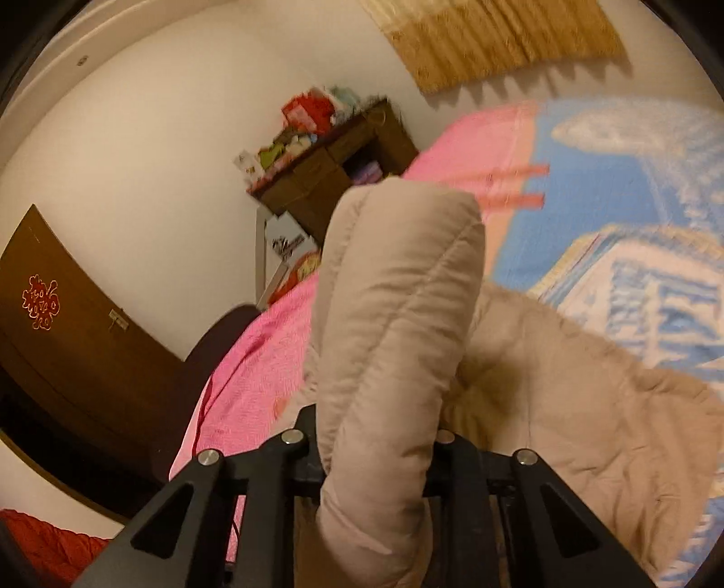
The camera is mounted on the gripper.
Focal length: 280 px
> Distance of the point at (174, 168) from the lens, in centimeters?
142.2 centimeters
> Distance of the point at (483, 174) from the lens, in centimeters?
53.2 centimeters
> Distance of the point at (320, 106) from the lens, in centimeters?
176.1 centimeters
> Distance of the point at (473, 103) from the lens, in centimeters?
149.1 centimeters
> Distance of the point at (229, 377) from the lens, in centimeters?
53.1 centimeters
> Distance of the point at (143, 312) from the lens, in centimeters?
144.4 centimeters
